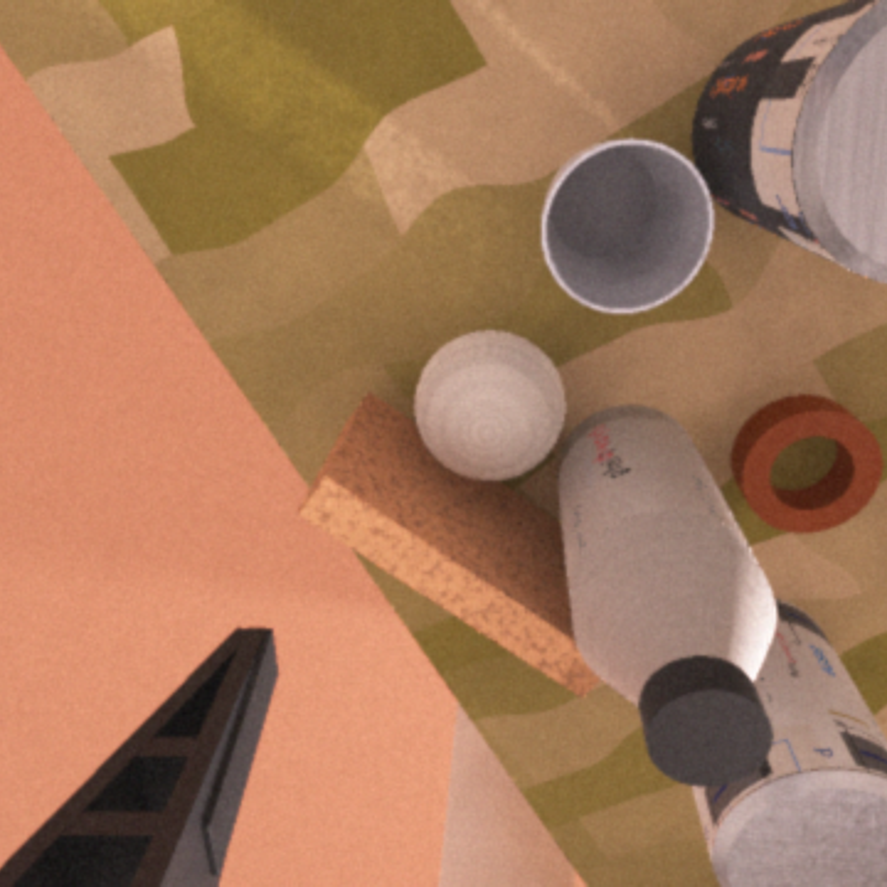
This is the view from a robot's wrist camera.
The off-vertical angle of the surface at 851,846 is 90 degrees.
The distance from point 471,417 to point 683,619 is 4.0 inches.
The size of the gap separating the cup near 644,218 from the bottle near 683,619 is 2.2 inches.
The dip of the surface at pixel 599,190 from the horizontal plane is 0 degrees.
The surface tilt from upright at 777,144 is 0 degrees.
